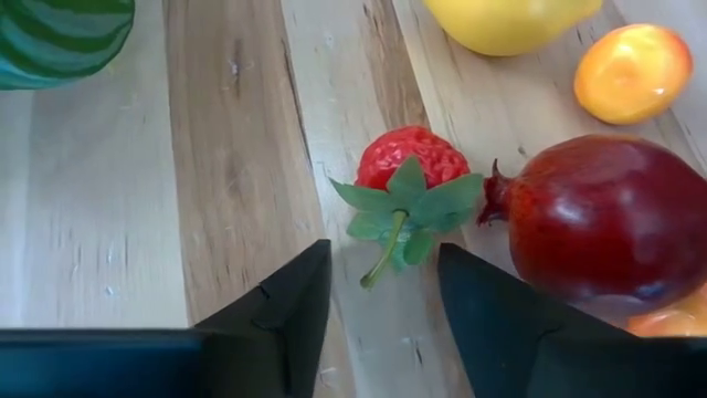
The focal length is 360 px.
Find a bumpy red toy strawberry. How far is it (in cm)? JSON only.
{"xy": [413, 192], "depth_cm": 8.8}
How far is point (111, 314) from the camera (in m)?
0.101
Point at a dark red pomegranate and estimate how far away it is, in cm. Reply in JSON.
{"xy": [602, 203], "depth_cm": 8.1}
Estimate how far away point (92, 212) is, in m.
0.109
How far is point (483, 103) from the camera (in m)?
0.132
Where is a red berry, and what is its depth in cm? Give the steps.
Pixel: (411, 139)
Opposite edges: (362, 158), (463, 156)
Size in the image = √((463 − 362)² + (158 − 156)²) = 101 px
True size ≈ 2.7 cm
Depth = focal length × true size / size in the image = 360 × 2.7 / 101 = 9.6 cm
